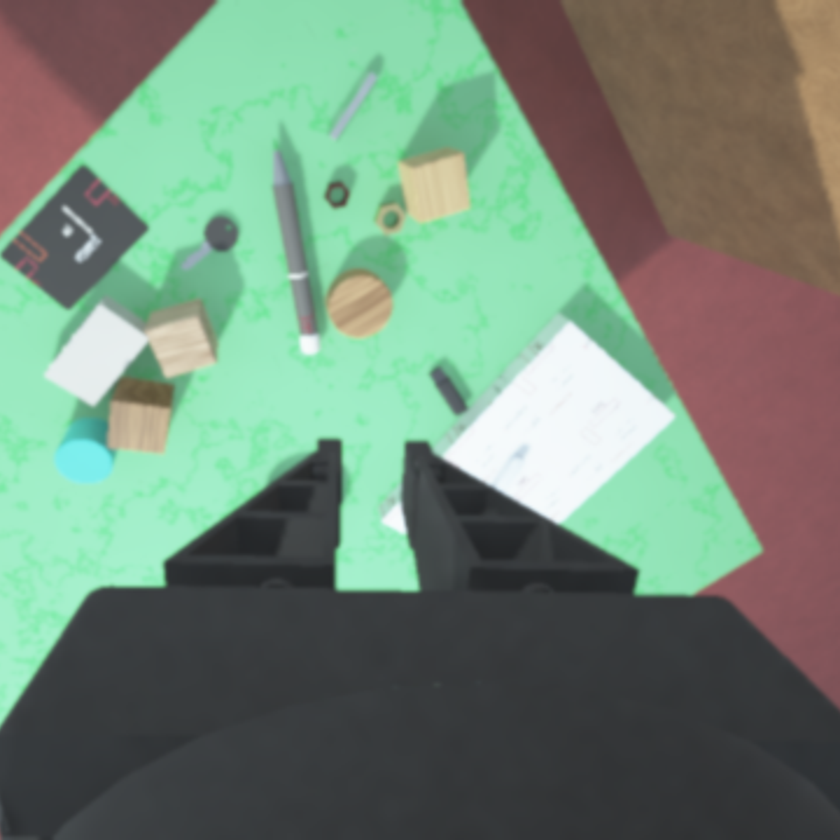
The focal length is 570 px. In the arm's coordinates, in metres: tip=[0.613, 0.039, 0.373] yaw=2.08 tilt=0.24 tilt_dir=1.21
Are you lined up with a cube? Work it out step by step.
Cube: at (435, 183)
Going straight down, the gripper lands at: (290, 233)
Offset right in the image ≈ 0.092 m
Offset up in the image ≈ 0.036 m
Image right, in the arm's axes = (cos(yaw), sin(yaw)) = (cos(2.08), sin(2.08)) = (-0.487, 0.873)
Image up, in the arm's axes = (-sin(yaw), cos(yaw)) = (-0.873, -0.487)
Move = offset right * image right + offset up * image up = 0.092 * (-0.487, 0.873) + 0.036 * (-0.873, -0.487) = (-0.076, 0.063) m
New position = tip + move = (0.613, 0.039) + (-0.076, 0.063) = (0.537, 0.102) m
Length of the move = sqrt((-0.076)^2 + 0.063^2) = 0.099 m
Lined up (within 0.02 m)? 0.099 >= 0.02, so no
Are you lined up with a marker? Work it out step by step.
Marker: at (295, 253)
Going straight down, the gripper lands at: (290, 233)
Offset right in the image ≈ 0.003 m
Offset up in the image ≈ -0.013 m
Image right, in the arm's axes = (cos(yaw), sin(yaw)) = (cos(2.08), sin(2.08)) = (-0.487, 0.873)
Image up, in the arm's axes = (-sin(yaw), cos(yaw)) = (-0.873, -0.487)
Move = offset right * image right + offset up * image up = 0.003 * (-0.487, 0.873) + (-0.013) * (-0.873, -0.487) = (0.010, 0.009) m
New position = tip + move = (0.613, 0.039) + (0.010, 0.009) = (0.623, 0.048) m
Length of the move = sqrt(0.010^2 + 0.009^2) = 0.013 m
Lined up (within 0.02 m)? 0.013 < 0.02, so yes
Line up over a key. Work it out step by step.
Key: at (215, 239)
Going straight down, the gripper lands at: (290, 233)
Offset right in the image ≈ -0.050 m
Offset up in the image ≈ -0.006 m
Image right, in the arm's axes = (cos(yaw), sin(yaw)) = (cos(2.08), sin(2.08)) = (-0.487, 0.873)
Image up, in the arm's axes = (-sin(yaw), cos(yaw)) = (-0.873, -0.487)
Move = offset right * image right + offset up * image up = -0.050 * (-0.487, 0.873) + (-0.006) * (-0.873, -0.487) = (0.030, -0.041) m
New position = tip + move = (0.613, 0.039) + (0.030, -0.041) = (0.643, -0.002) m
Length of the move = sqrt(0.030^2 + (-0.041)^2) = 0.051 m
Already lined up (within 0.02 m)? 0.051 >= 0.02, so no
